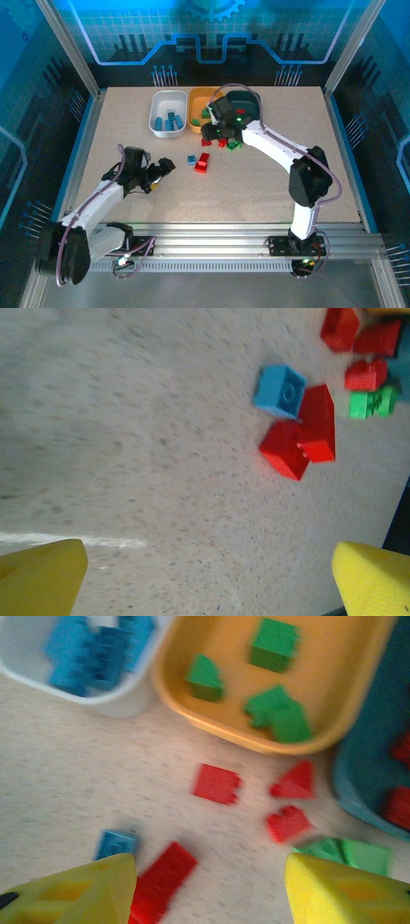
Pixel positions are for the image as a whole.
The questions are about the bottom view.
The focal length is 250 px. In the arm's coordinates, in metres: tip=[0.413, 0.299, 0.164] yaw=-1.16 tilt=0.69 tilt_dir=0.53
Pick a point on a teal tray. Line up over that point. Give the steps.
Teal tray: at (365, 771)
Spot straight below the gripper: (225, 844)
Gap right in the image ≈ 0.134 m
Gap up in the image ≈ 0.065 m
Image right, in the arm's axes = (cos(yaw), sin(yaw)) = (cos(-1.16), sin(-1.16)) = (0.399, -0.917)
Image up, in the arm's axes = (-sin(yaw), cos(yaw)) = (0.917, 0.399)
Move = gap right × image right + gap up × image up = 0.134 × (0.399, -0.917) + 0.065 × (0.917, 0.399) = (0.113, -0.097) m
New position = tip + move = (0.413, 0.299) + (0.113, -0.097) = (0.526, 0.202) m
Distance to move = √(0.113² + (-0.097)²) = 0.149 m
Lined up to begin with (within 0.02 m)? 0.149 ≥ 0.02, so no
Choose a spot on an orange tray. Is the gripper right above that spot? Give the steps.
Orange tray: at (333, 687)
Spot straight below the gripper: (225, 844)
Gap right in the image ≈ 0.110 m
Gap up in the image ≈ 0.145 m
Image right, in the arm's axes = (cos(yaw), sin(yaw)) = (cos(-1.16), sin(-1.16)) = (0.399, -0.917)
Image up, in the arm's axes = (-sin(yaw), cos(yaw)) = (0.917, 0.399)
Move = gap right × image right + gap up × image up = 0.110 × (0.399, -0.917) + 0.145 × (0.917, 0.399) = (0.177, -0.043) m
New position = tip + move = (0.413, 0.299) + (0.177, -0.043) = (0.590, 0.256) m
Distance to move = √(0.177² + (-0.043)²) = 0.182 m
Lined up (within 0.02 m)? 0.182 ≥ 0.02, so no
